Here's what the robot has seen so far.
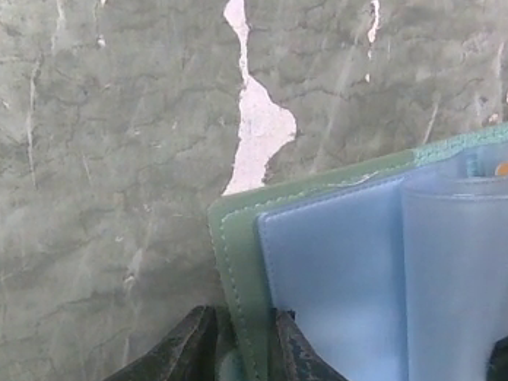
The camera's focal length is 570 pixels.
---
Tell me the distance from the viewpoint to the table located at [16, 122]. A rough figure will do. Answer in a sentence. As far as I can tell, the table located at [16, 122] is 0.13 m from the camera.
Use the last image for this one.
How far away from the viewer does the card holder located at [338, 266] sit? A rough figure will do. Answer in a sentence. The card holder located at [338, 266] is at a depth of 0.16 m.
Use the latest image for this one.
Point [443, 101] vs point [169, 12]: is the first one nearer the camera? No.
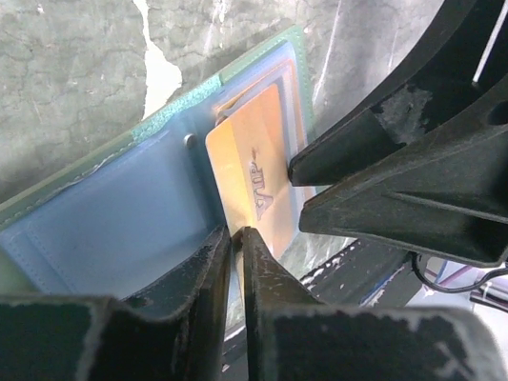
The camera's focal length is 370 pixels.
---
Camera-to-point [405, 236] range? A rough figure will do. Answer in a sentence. From the viewpoint of this photo, point [405, 236] is 0.16 m away.
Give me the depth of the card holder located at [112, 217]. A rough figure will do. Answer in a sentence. The z-distance from the camera to the card holder located at [112, 217] is 0.13 m.
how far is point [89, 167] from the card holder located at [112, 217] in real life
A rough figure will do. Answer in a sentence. Taking depth into account, the card holder located at [112, 217] and point [89, 167] are 0.02 m apart.
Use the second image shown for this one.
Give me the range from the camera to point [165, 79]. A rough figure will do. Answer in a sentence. The distance from the camera to point [165, 79] is 0.14 m.
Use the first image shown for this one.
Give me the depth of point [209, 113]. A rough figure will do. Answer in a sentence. Measured from the camera, point [209, 113] is 0.14 m away.
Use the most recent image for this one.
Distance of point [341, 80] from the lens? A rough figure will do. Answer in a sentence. The z-distance from the camera to point [341, 80] is 0.22 m.
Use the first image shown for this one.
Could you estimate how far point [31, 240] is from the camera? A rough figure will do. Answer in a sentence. Seen from the camera, point [31, 240] lies at a depth of 0.13 m.
